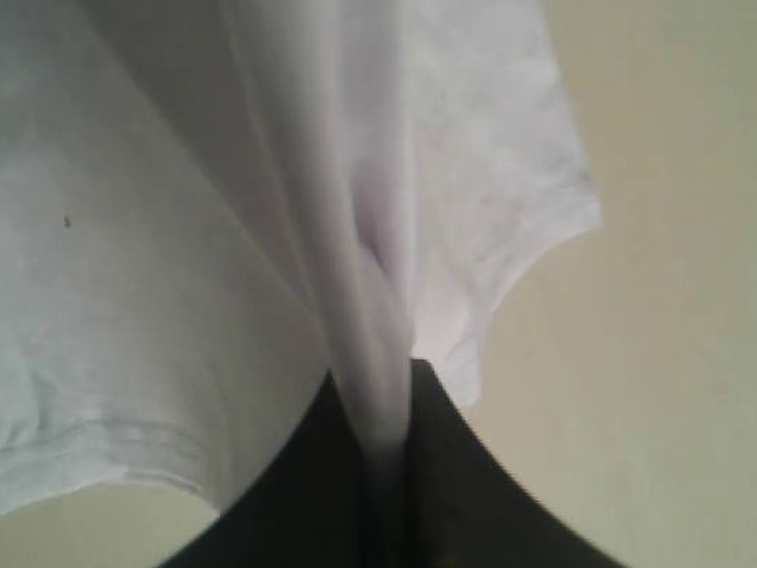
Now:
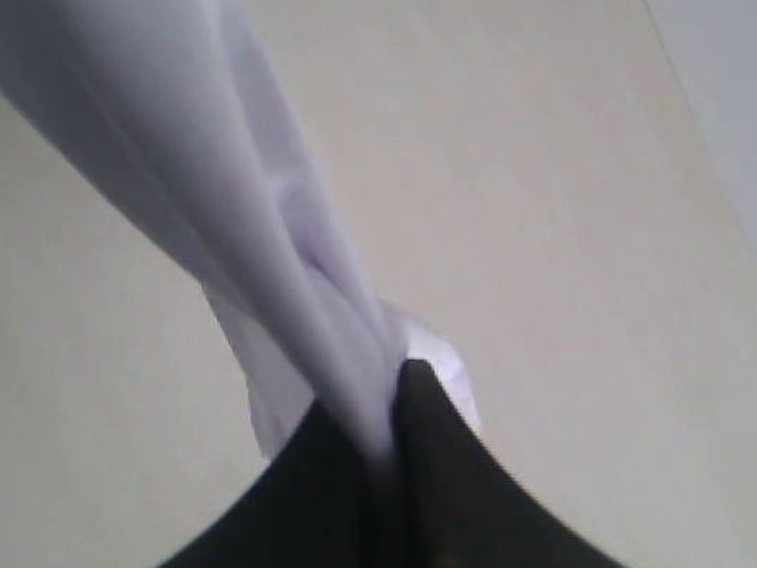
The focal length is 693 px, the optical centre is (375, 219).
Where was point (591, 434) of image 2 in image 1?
[687, 394]
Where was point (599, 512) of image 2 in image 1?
[676, 498]
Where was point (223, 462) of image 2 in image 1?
[80, 409]
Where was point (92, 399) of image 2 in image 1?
out of view
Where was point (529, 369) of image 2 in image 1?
[608, 296]
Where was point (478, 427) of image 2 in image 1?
[510, 377]
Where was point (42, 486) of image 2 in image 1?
out of view
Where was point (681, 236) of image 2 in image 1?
out of view
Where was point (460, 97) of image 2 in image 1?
out of view
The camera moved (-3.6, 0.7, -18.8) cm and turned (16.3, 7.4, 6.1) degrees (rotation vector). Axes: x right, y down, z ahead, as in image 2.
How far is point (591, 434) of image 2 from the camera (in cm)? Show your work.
Same point in image 1: (687, 394)
Lens distortion: small
Without the rotation = (687, 394) rotated by (-16.3, -7.4, -6.1) degrees = (641, 576)
Parallax in y = 576 − 434 = 142 px
Pixels from centre = 576 − 219 = 357 px
Depth = (focal length × move down − pixels from centre × move ahead) ÷ parallax = (693 × 0.7 − 357 × (-18.8)) ÷ 142 = (485.1 − (-6711.6)) ÷ 142 = 7196.7 ÷ 142 = 50.7 cm
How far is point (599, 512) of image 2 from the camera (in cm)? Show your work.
Same point in image 1: (676, 498)
Lens distortion: small
Without the rotation = (676, 498) rotated by (-16.3, -7.4, -6.1) degrees = (656, 704)
Parallax in y = 704 − 512 = 192 px
Pixels from centre = 704 − 219 = 485 px
Depth = (focal length × move down − pixels from centre × move ahead) ÷ parallax = (693 × 0.7 − 485 × (-18.8)) ÷ 192 = (485.1 − (-9118)) ÷ 192 = 9603.1 ÷ 192 = 50.0 cm
